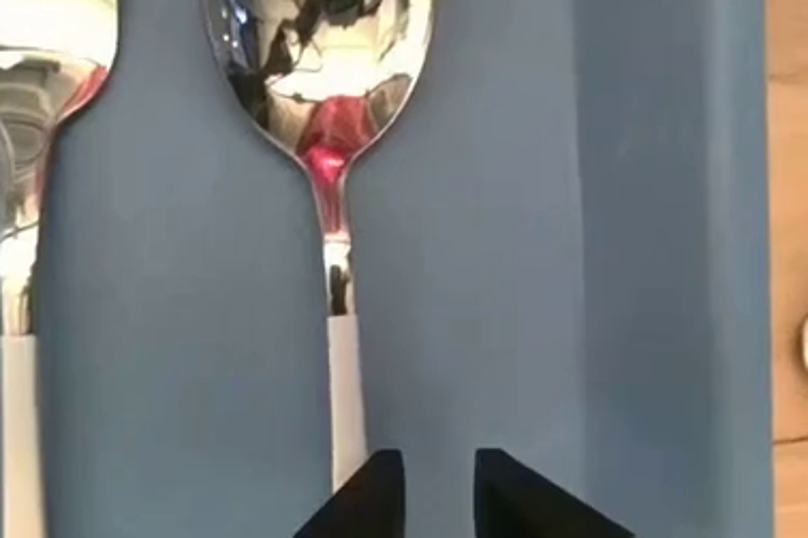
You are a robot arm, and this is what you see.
- how much further forward from the fingertips to the polished metal spoon near column 323, row 101
[A] 0.6 in
[B] 1.2 in
- [A]
- need to line the fingers up with the polished metal spoon near column 323, row 101, which way, left or right?
[A] right
[B] left
- [B]
- Find how much the polished metal spoon near column 323, row 101 is above or below the end effector axis, per the wrist camera.
[A] down by 2.1 in
[B] up by 2.1 in
- [B]
